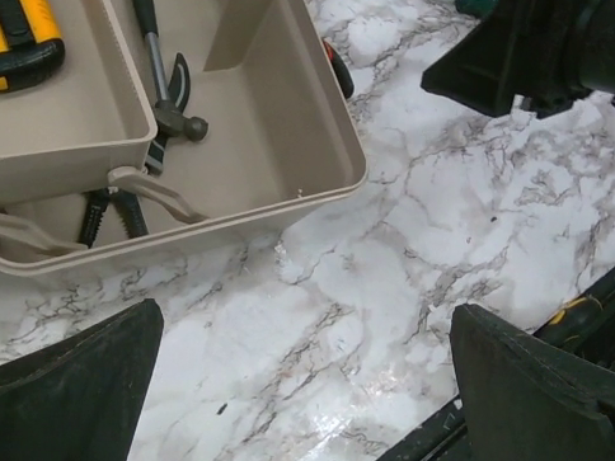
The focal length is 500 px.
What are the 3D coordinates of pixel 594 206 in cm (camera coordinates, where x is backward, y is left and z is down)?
(-54.7, -32.4, -2.7)

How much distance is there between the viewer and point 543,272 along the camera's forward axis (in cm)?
48.7

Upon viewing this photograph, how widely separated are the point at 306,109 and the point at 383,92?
0.16m

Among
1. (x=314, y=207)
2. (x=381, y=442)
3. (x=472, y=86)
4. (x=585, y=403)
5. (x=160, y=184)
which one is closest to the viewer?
(x=585, y=403)

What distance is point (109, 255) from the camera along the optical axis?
0.24m

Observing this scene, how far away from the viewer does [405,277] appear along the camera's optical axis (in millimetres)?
428

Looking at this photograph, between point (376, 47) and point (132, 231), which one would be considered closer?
point (132, 231)

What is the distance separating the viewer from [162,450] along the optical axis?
1.045ft

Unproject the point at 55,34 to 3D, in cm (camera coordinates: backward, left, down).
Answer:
(-23.6, 11.6, -9.0)

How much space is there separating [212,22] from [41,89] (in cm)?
23.3

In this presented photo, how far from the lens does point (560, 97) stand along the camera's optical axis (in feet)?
1.04

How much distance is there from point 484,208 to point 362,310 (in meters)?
0.18

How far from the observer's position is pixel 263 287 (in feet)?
1.25

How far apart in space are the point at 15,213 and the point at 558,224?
49.2cm

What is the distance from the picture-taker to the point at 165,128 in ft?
1.21

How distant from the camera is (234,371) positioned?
351 mm

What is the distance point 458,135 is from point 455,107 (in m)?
0.03

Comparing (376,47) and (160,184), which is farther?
(376,47)

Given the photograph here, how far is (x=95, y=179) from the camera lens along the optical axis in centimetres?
22.4

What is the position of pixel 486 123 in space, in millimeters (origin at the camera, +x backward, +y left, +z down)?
(-526, -190, -113)

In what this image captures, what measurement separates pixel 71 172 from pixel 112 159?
0.02 metres

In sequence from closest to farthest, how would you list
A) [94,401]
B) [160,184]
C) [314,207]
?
[94,401]
[160,184]
[314,207]

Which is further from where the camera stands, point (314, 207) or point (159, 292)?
point (159, 292)
